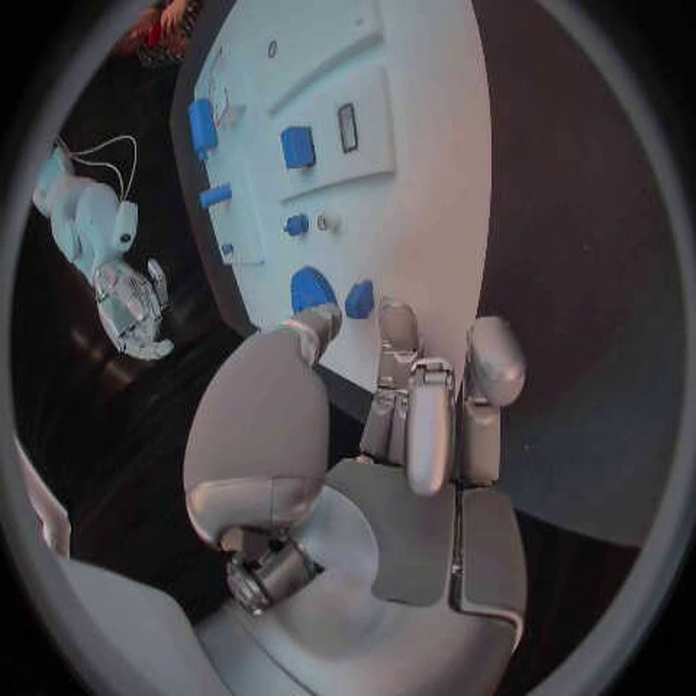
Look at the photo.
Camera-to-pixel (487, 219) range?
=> Roughly 81 mm
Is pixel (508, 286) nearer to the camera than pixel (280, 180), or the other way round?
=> Pixel (508, 286)
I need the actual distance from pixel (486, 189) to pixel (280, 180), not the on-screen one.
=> Roughly 164 mm
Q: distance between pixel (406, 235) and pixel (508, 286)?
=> Roughly 67 mm
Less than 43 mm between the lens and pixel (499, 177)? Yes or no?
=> No
